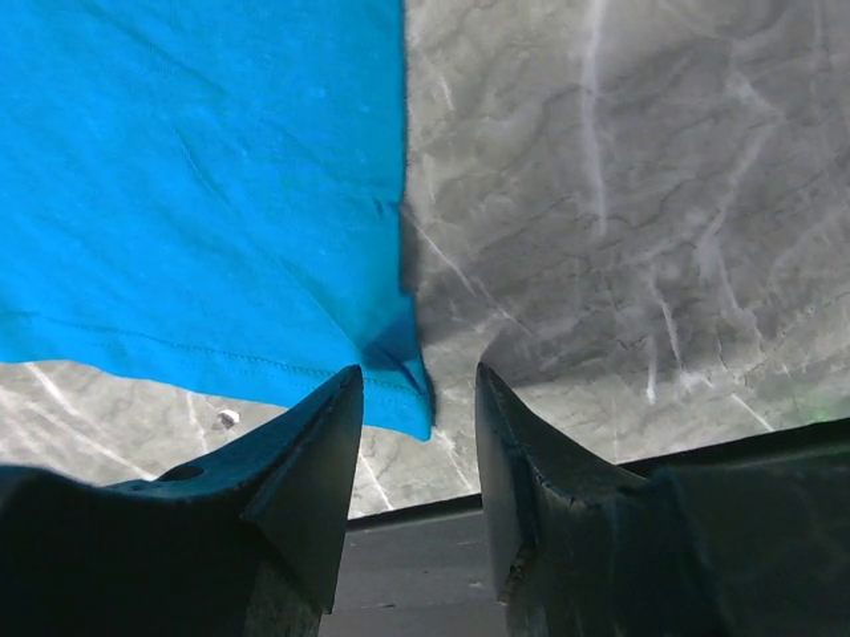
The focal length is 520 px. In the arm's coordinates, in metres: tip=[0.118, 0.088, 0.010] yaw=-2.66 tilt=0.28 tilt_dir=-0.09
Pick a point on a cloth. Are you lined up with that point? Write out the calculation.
Cloth: pixel (202, 158)
Spot straight below the gripper: (421, 369)
Error right in the picture: about -0.052 m
Error up in the picture: about 0.060 m
Picture right, in the arm's axes = (cos(yaw), sin(yaw)) = (cos(-2.66), sin(-2.66)) = (-0.886, -0.463)
Picture up, in the arm's axes = (-sin(yaw), cos(yaw)) = (0.463, -0.886)
Move = error right * picture right + error up * picture up = -0.052 * (-0.886, -0.463) + 0.060 * (0.463, -0.886) = (0.074, -0.029) m
Target = tip + move = (0.118, 0.088) + (0.074, -0.029) = (0.192, 0.059) m
Length of the move = sqrt(0.074^2 + (-0.029)^2) = 0.079 m
Lined up (within 0.02 m)? 0.079 >= 0.02, so no
